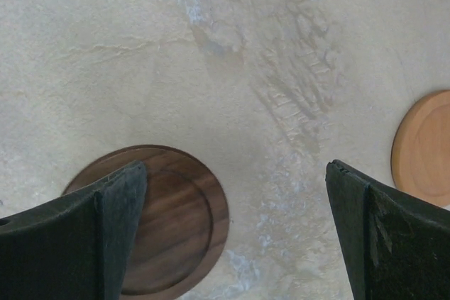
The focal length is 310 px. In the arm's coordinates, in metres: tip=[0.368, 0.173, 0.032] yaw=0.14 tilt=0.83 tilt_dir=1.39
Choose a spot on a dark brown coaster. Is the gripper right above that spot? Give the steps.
Dark brown coaster: at (183, 225)
Going straight down, the gripper lands at: (220, 156)
Error right in the picture ≈ -0.022 m
Error up in the picture ≈ -0.037 m
Picture right, in the arm's axes = (cos(yaw), sin(yaw)) = (cos(0.14), sin(0.14)) = (0.990, 0.140)
Picture up, in the arm's axes = (-sin(yaw), cos(yaw)) = (-0.140, 0.990)
Move = error right * picture right + error up * picture up = -0.022 * (0.990, 0.140) + (-0.037) * (-0.140, 0.990) = (-0.017, -0.040) m
Goal = tip + move = (0.368, 0.173) + (-0.017, -0.040) = (0.351, 0.133) m
Distance to move = sqrt((-0.017)^2 + (-0.040)^2) = 0.043 m
Lined up (within 0.02 m)? 0.043 >= 0.02, so no
